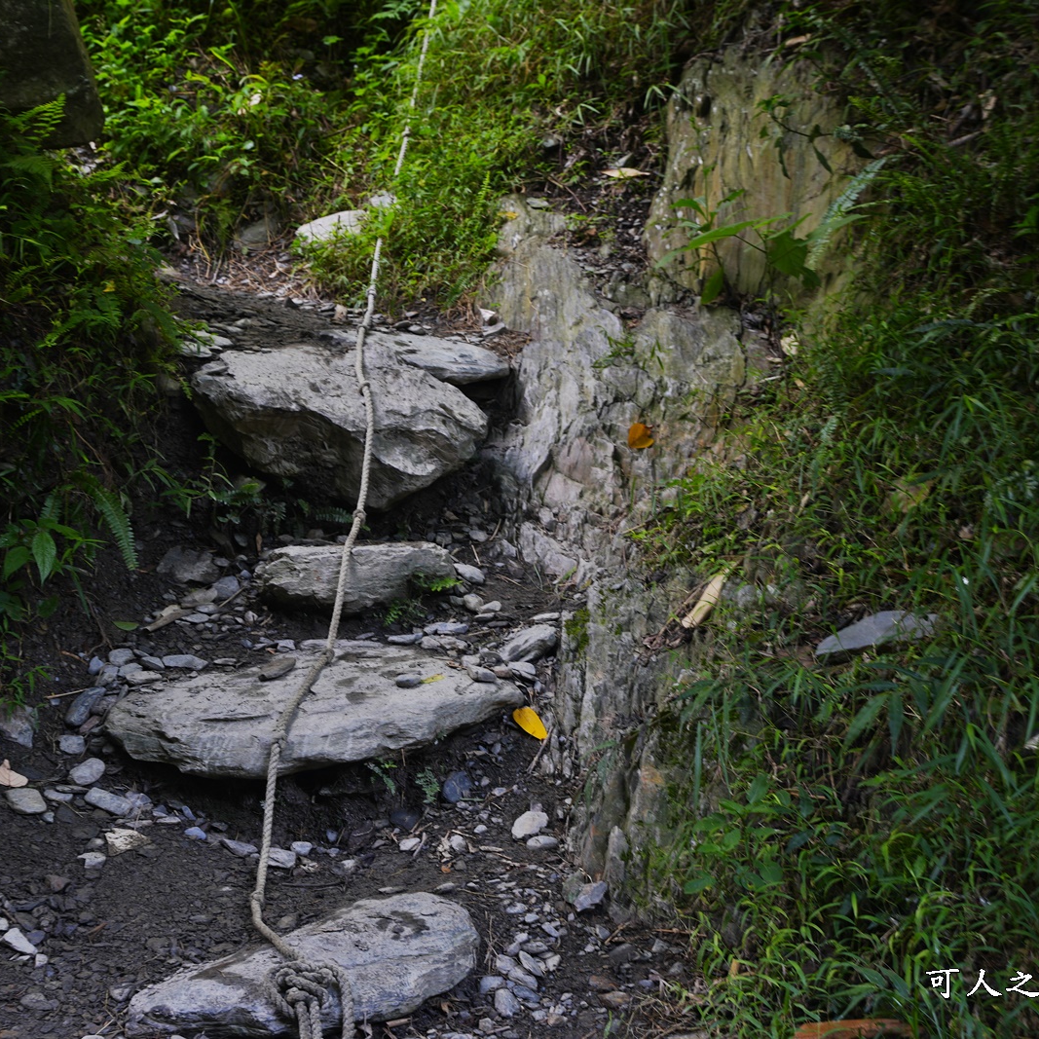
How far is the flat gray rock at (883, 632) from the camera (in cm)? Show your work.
Edges: (820, 642), (937, 618)
Physical size ≈ 32.6 cm
Size in the image = sqrt((937 - 820)^2 + (642 - 618)^2) = 119 px
Focal length ≈ 870 px
Depth = focal length * physical size / size in the image = 870 * 32.6 / 119 = 238.3 cm
